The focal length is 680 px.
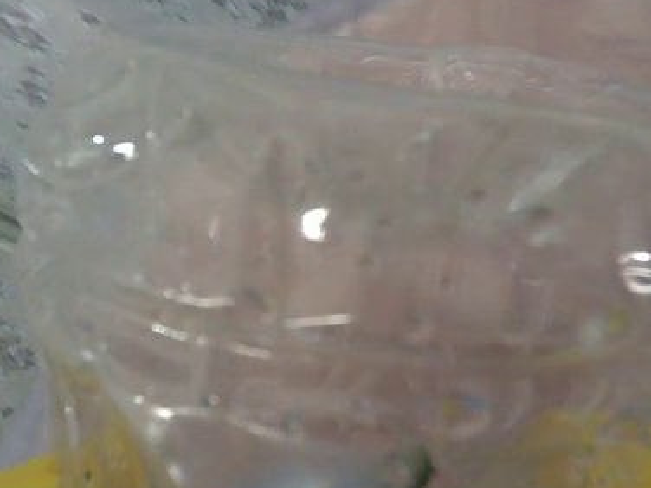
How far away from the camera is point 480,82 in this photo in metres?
0.210

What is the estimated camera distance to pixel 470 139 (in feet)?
0.690

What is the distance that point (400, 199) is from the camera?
20.9 centimetres

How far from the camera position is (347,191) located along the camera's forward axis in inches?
8.19

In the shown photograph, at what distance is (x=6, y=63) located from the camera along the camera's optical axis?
45.5 centimetres

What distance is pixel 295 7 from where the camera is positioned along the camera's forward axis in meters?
0.345

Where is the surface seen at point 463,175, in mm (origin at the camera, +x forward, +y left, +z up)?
(211, -43, 22)

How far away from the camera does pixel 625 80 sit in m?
0.200

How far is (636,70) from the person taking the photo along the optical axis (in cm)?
19.4

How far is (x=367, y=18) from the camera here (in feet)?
0.663
